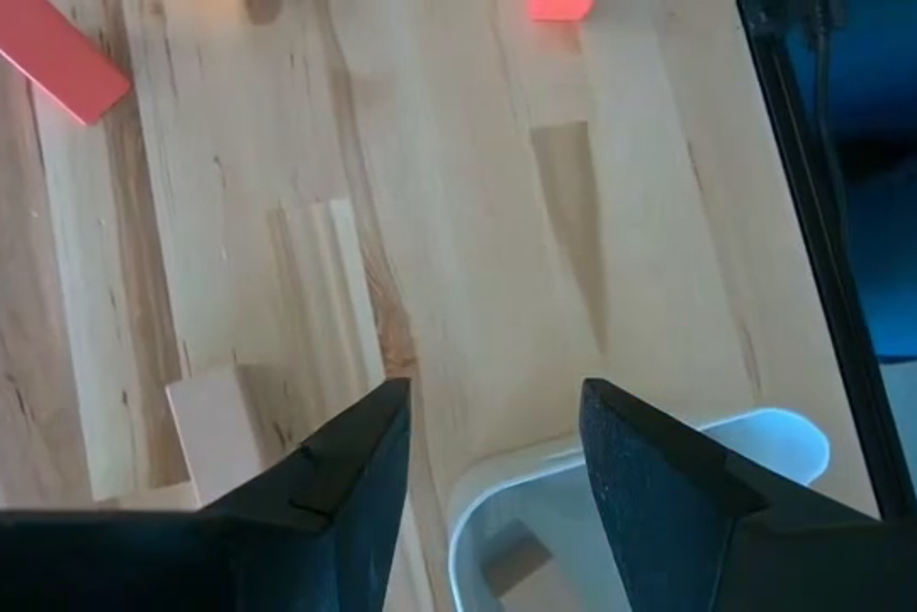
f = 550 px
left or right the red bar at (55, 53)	Left.
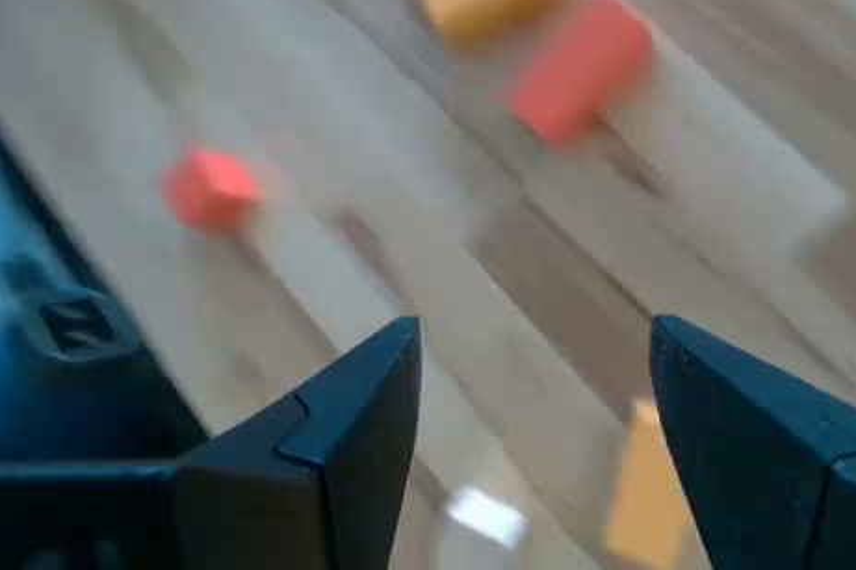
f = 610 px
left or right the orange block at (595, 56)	Right.
